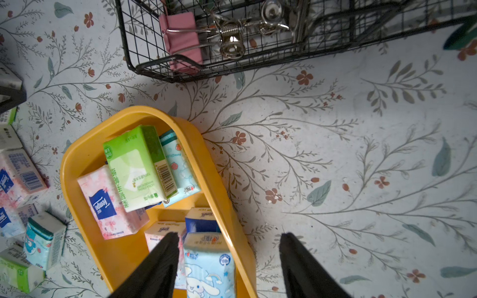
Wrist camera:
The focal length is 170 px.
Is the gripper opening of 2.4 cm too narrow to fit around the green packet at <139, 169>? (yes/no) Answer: Yes.
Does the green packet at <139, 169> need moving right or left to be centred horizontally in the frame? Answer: Right.
